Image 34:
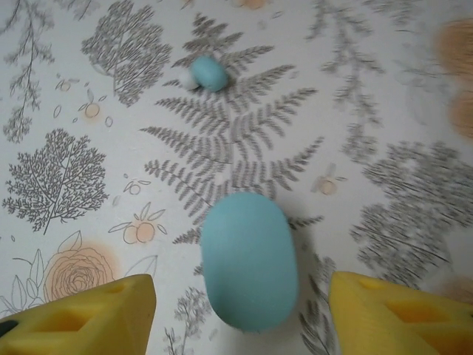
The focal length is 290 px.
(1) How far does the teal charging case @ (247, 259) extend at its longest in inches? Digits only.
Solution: 2.3
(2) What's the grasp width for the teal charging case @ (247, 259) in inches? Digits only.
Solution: 1.6
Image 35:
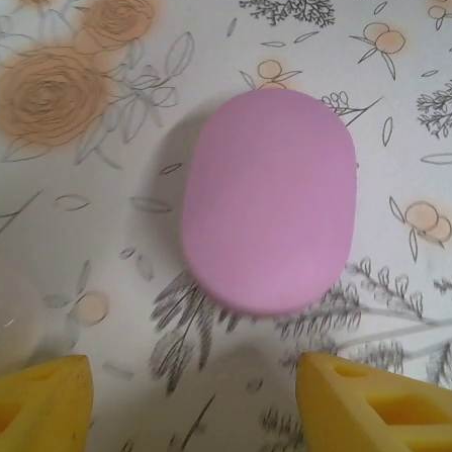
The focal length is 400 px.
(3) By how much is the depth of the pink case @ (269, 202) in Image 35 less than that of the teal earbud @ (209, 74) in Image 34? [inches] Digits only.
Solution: 2.6
